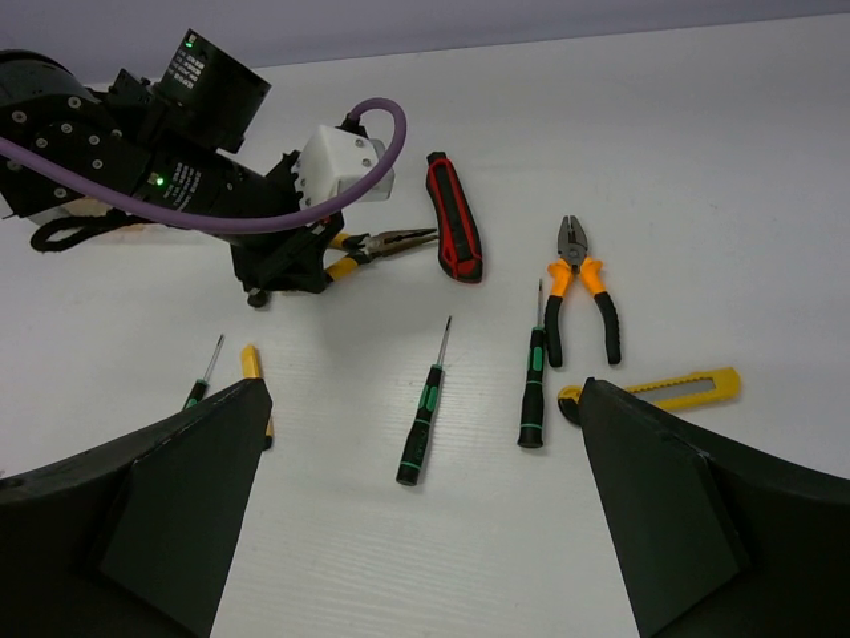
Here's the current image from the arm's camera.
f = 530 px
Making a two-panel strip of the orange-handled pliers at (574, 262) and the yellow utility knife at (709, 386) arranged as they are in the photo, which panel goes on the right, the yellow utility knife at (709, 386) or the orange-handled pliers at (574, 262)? the yellow utility knife
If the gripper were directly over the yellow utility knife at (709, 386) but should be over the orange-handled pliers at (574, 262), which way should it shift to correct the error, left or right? left
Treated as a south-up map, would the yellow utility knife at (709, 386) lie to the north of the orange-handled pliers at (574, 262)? yes
